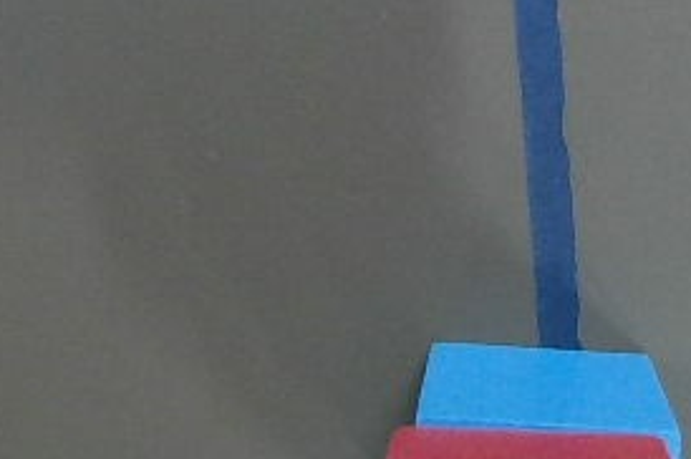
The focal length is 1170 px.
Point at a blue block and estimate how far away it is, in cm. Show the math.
Location: (480, 384)
Edges: (426, 373), (673, 411)
Size in the image = √((673 - 426)² + (411 - 373)²) = 250 px
Actual size ≈ 5.2 cm
Distance from the camera = focal length · actual size / size in the image = 1170 · 5.2 / 250 = 24.3 cm
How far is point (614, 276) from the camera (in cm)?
26.8
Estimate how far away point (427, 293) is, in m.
0.269
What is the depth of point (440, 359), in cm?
25.7
